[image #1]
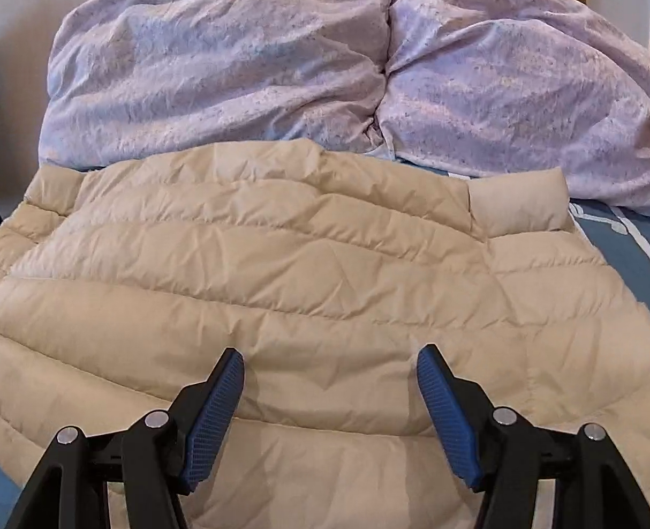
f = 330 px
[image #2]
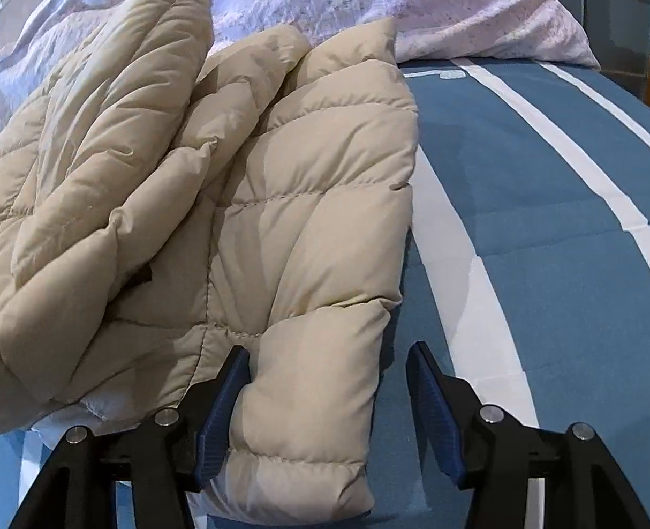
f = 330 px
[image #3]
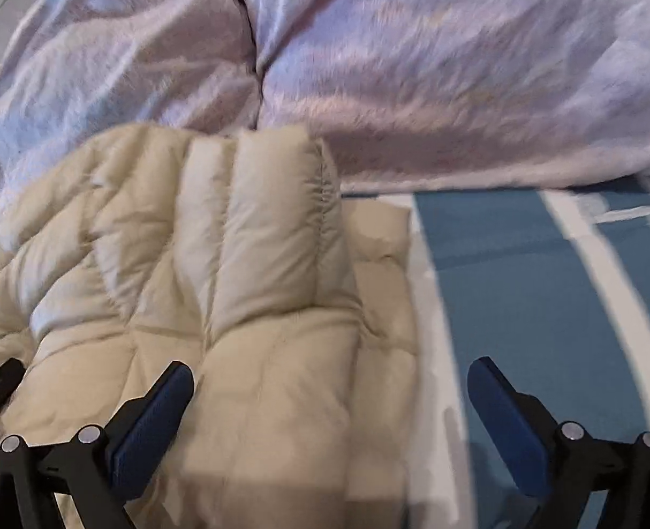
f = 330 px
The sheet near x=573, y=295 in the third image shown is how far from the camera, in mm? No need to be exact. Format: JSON {"answer_mm": 154}
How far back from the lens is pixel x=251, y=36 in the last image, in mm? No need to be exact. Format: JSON {"answer_mm": 250}
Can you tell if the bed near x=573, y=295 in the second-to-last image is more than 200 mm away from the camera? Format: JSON {"answer": false}
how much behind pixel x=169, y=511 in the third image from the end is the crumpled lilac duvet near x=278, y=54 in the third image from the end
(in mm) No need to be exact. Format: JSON {"answer_mm": 306}
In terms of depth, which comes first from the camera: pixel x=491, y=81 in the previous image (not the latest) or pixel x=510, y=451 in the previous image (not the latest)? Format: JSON {"answer": "pixel x=510, y=451 in the previous image (not the latest)"}
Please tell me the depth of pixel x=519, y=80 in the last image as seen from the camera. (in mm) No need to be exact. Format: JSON {"answer_mm": 177}
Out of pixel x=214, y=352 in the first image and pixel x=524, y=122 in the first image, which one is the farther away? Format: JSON {"answer": "pixel x=524, y=122 in the first image"}
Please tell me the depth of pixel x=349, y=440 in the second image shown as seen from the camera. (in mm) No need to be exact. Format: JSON {"answer_mm": 80}
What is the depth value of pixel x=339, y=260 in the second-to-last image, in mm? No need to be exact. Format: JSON {"answer_mm": 101}
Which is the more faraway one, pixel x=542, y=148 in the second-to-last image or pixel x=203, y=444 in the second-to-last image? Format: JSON {"answer": "pixel x=542, y=148 in the second-to-last image"}
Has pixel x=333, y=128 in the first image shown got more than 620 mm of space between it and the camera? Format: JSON {"answer": false}
